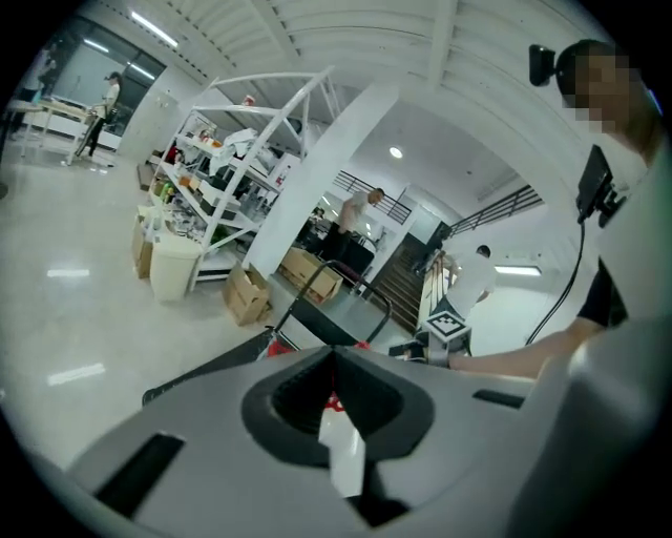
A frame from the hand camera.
Point (454, 181) and point (193, 261): which of them is farther from the lens? Answer in a sentence.
Of point (454, 181) and point (193, 261), the one farther from the camera is point (454, 181).
camera-to-point (428, 268) minus camera-to-point (350, 281)? A rough figure will do. Answer in a sentence.
Along the optical axis, point (428, 268) is offset behind point (350, 281) by 2.0 m.
Estimate the camera's range to point (391, 150). A rough figure will do. Answer in a sentence.
In camera coordinates, point (391, 150) has a depth of 5.4 m.
From the camera's viewpoint, is point (259, 164) closer in than point (432, 137)? Return a boolean.
true
Estimate, in the real 3D scene, the distance from point (193, 261) to point (350, 281). A rough figure will do. Answer in a sentence.
distance from point (193, 261) to point (350, 281) is roughly 2.3 m
